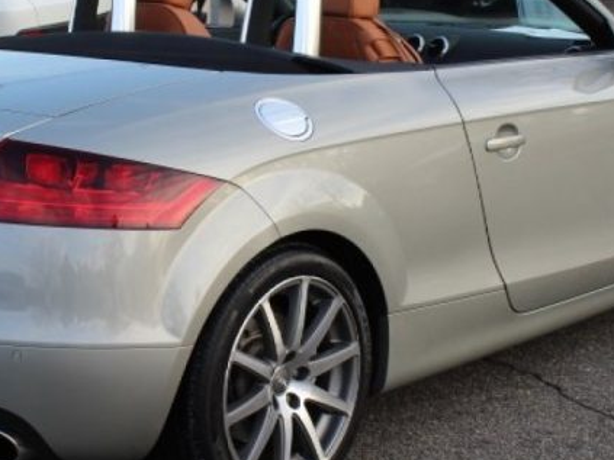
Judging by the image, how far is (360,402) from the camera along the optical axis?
4092 mm

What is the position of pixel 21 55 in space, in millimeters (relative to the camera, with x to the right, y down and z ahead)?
(-857, -522, 4454)

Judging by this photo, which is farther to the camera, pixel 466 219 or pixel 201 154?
pixel 466 219

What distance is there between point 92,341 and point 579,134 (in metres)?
2.03

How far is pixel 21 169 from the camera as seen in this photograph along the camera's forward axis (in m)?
3.49

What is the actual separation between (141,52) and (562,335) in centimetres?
206

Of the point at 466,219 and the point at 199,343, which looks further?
the point at 466,219

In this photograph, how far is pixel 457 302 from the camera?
436 cm

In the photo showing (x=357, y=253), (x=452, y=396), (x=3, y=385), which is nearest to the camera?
(x=3, y=385)

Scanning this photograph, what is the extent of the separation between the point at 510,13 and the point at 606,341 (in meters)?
1.28

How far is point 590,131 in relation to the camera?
4861 mm

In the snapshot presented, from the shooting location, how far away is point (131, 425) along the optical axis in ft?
11.5

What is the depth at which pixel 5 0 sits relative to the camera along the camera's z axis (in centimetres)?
1024

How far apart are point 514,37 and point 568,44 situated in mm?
224

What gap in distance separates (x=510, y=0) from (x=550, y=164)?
1.18 metres

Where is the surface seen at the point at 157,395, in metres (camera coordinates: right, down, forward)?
(-0.35, 0.39, 3.50)

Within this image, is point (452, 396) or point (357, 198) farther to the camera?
point (452, 396)

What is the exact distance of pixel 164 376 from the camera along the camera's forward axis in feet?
11.5

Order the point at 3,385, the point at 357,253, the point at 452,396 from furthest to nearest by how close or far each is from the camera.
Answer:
the point at 452,396
the point at 357,253
the point at 3,385

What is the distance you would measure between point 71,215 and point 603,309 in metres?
2.28

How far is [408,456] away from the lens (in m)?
4.37

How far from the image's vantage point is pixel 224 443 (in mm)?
3699

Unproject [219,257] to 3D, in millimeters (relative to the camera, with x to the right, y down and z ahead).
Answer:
(-207, 66, 3571)
